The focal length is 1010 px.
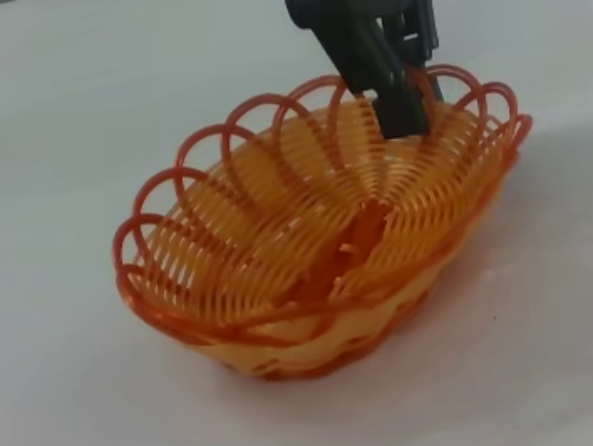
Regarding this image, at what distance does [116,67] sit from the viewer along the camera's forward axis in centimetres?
60.0

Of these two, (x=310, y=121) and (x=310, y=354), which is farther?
(x=310, y=121)

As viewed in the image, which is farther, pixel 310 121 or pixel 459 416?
pixel 310 121

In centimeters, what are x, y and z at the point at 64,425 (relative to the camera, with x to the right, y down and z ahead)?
(-7.4, 6.5, 32.7)

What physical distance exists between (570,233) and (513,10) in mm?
232

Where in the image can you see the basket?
[317, 232]

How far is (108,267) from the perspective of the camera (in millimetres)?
405

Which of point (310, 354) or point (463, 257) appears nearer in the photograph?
point (310, 354)

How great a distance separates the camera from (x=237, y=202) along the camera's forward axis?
1.224ft

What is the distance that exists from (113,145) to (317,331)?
0.789 feet

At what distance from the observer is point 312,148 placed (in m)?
0.388

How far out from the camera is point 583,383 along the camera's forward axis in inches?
11.94

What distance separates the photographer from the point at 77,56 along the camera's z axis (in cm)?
63.0

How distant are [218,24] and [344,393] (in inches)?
14.51

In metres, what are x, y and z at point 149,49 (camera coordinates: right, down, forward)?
(-0.090, -0.106, 0.616)

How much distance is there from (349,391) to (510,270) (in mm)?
79

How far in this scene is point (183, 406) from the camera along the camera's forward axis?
32.5 centimetres

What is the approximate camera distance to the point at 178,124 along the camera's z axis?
0.512 m
